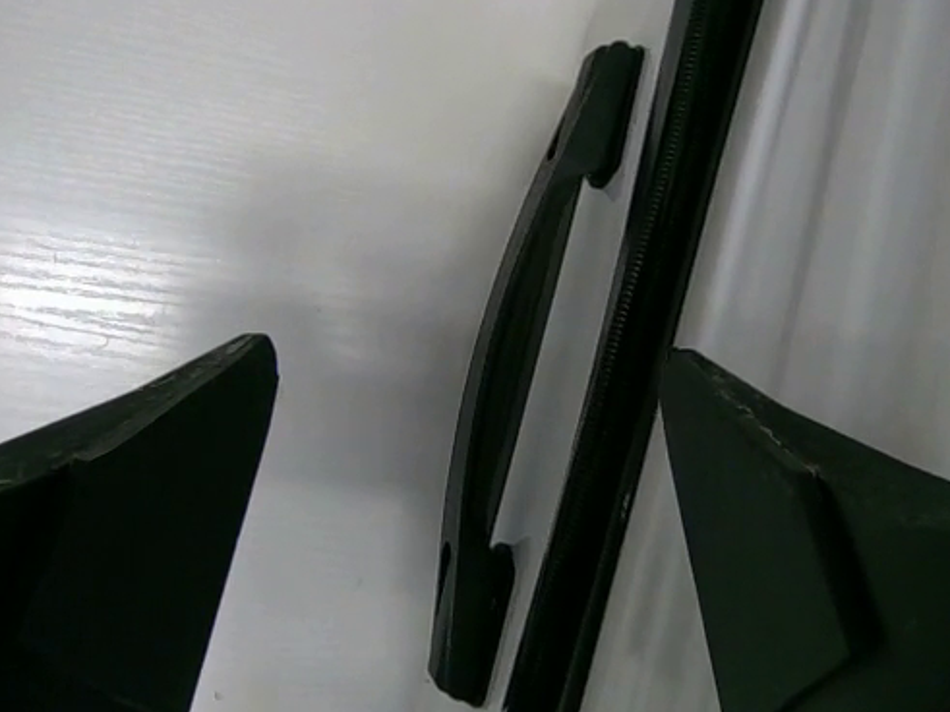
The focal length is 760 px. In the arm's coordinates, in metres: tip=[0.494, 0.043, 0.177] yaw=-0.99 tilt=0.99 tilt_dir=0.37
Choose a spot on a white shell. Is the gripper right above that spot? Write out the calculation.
White shell: pixel (921, 190)
Going straight down, the gripper lands at: (354, 349)
Gap right in the image: about 0.062 m
Gap up in the image: about 0.029 m
Image right, in the arm's axes = (cos(yaw), sin(yaw)) = (cos(-0.99), sin(-0.99)) = (0.549, -0.836)
Image up, in the arm's axes = (-sin(yaw), cos(yaw)) = (0.836, 0.549)
Move = gap right * image right + gap up * image up = 0.062 * (0.549, -0.836) + 0.029 * (0.836, 0.549) = (0.058, -0.036) m
Goal = tip + move = (0.494, 0.043) + (0.058, -0.036) = (0.552, 0.007) m
Length of the move = sqrt(0.058^2 + (-0.036)^2) = 0.068 m
Lined up (within 0.02 m)? 0.068 >= 0.02, so no
